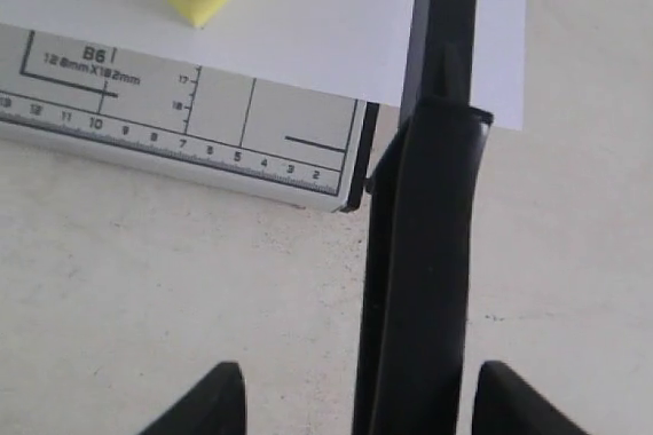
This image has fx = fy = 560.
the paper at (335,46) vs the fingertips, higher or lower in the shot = higher
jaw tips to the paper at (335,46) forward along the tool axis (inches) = 5.4
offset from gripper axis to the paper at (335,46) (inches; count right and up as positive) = -0.4, 2.7
